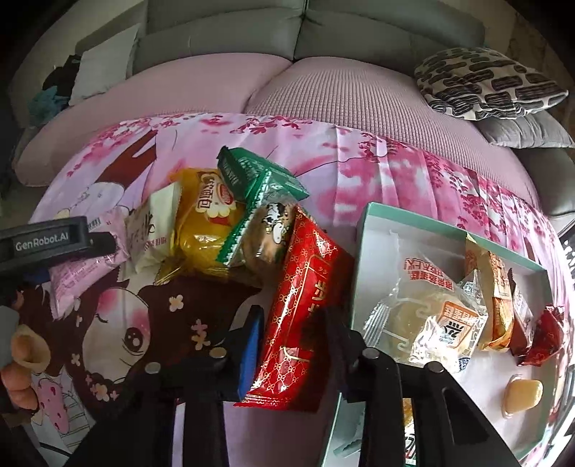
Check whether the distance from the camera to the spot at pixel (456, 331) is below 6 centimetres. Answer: No.
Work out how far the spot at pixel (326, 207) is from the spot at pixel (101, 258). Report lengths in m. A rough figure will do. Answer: 0.19 metres.
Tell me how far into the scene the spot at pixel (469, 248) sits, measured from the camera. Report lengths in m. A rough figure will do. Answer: 0.14 metres.
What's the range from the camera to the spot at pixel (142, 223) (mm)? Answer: 138 millimetres.
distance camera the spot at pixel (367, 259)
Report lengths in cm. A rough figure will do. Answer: 14 centimetres.
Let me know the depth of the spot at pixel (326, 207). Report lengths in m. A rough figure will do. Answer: 0.19 metres.
